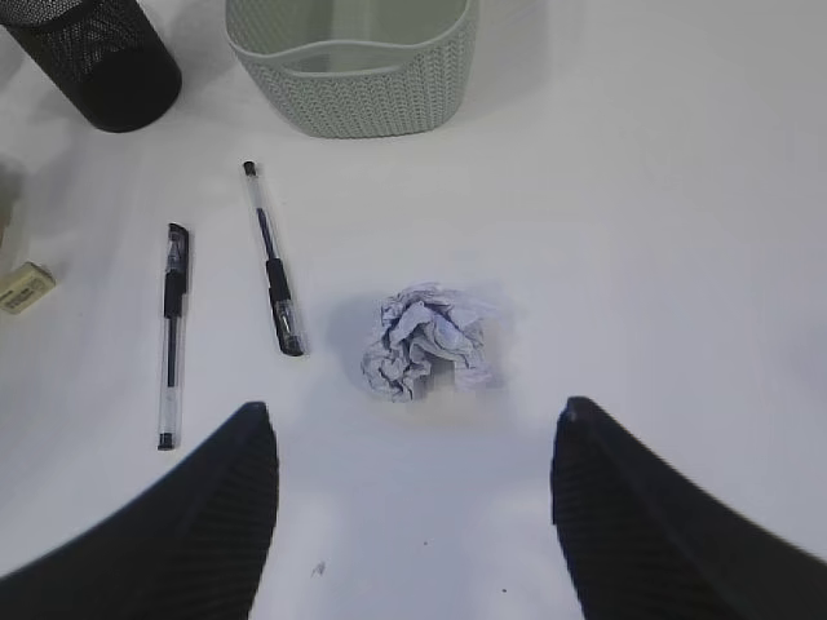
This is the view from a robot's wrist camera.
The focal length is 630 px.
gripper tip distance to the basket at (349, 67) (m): 0.287
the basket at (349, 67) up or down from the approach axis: up
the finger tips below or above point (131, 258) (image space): below
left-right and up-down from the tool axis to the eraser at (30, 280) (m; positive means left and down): 0.238, 0.094
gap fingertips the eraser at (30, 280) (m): 0.381
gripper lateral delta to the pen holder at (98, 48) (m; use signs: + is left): 0.195
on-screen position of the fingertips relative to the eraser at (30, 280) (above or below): below
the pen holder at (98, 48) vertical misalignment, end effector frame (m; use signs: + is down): -0.042
